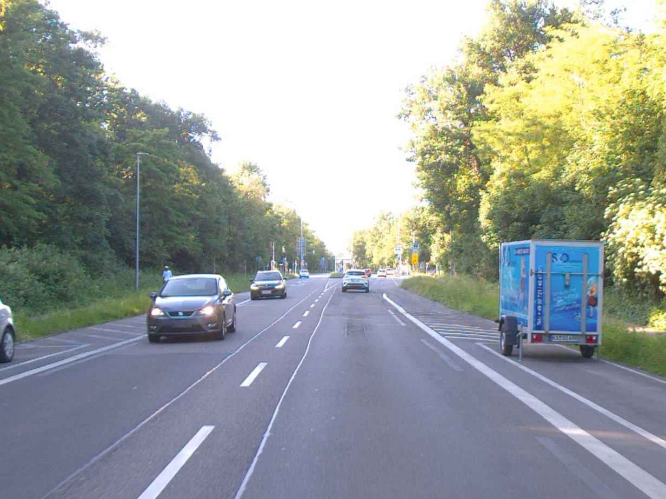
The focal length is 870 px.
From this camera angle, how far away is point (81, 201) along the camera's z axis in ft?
162

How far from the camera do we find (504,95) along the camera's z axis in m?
51.3

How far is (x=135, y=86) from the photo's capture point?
211ft

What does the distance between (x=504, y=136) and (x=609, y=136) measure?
14.0m

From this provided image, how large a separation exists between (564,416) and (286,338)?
1086cm

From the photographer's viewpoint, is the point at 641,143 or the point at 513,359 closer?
the point at 513,359

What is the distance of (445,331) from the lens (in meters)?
22.5

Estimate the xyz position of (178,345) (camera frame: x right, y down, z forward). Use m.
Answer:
(-3.19, 1.89, 18.18)

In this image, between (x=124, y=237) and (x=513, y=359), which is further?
(x=124, y=237)

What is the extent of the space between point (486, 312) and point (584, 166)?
7.71 meters

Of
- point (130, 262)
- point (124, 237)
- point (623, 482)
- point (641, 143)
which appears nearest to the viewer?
point (623, 482)

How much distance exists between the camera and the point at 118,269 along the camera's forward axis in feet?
193

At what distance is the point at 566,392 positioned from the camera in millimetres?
11151

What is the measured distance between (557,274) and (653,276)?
44.3 ft

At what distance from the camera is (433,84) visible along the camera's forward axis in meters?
65.4

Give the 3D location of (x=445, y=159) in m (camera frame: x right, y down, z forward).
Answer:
(8.53, -6.55, 66.26)

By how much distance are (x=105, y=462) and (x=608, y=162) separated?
2812 cm

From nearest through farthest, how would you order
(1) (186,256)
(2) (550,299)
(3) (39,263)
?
(2) (550,299)
(3) (39,263)
(1) (186,256)

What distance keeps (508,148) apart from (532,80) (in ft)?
14.9

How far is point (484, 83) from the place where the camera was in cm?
6397

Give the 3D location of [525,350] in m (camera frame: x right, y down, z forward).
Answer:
(3.50, 1.75, 15.72)

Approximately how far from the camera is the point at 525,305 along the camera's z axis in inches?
627

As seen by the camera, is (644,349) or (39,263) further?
(39,263)
